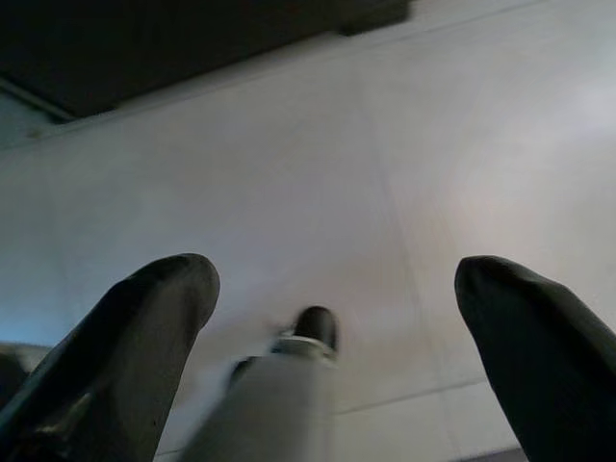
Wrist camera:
How far back from the lens is the surface at (58,266)? I need it in cm. Digits only. -> 68.0
The surface at (402,286) closer than 30 centimeters to the lens? Return a boolean. -> false
Can you measure the surface at (58,266) to the surface at (391,167)? I need it in cm. Digits only. -> 59.6
What's the distance to the surface at (399,341) from the camera position? I need it in cm. Digits only. -> 60.2
Give the depth of the surface at (366,230) relative to the camera. I need it in cm. Digits only. -> 61.3
Please determine whether the surface at (408,182) is closer to the camera than the surface at (143,333). Return a boolean. -> false
What's the camera's distance to the surface at (391,167)? I need it in cm. Digits only. -> 61.2
